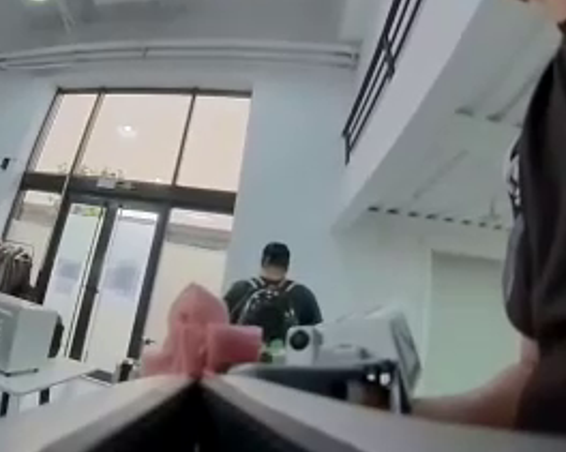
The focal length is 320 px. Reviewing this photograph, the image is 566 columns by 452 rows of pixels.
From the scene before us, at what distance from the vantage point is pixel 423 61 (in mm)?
1874

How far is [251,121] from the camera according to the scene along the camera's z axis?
15.301 feet

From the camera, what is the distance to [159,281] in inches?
167.40

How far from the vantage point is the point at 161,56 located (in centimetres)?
449.6

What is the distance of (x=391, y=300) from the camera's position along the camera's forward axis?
4277 millimetres

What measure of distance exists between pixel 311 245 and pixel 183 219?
185.6 cm

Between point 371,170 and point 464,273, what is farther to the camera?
point 464,273

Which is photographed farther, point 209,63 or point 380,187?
point 209,63

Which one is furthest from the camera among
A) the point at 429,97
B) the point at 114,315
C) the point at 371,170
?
the point at 114,315

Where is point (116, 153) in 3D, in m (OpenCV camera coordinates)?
(-2.612, -1.192, 4.605)

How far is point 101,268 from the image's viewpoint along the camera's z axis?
13.645 ft

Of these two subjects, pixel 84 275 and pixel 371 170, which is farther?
pixel 84 275

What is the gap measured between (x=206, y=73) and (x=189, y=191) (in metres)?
1.932

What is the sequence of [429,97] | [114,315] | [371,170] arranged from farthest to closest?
[114,315] → [371,170] → [429,97]

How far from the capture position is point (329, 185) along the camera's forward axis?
453.2 centimetres

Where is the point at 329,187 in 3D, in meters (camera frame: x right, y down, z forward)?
(0.638, -0.525, 4.528)

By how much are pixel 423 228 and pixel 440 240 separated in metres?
0.307

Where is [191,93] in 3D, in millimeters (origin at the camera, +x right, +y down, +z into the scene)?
(-1443, -2249, 4999)

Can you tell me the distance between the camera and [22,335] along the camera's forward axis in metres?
0.981

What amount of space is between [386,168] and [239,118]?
2.970 meters

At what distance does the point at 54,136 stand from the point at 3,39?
2.412 m

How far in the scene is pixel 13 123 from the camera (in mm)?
4254

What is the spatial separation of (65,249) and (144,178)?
5.516 ft
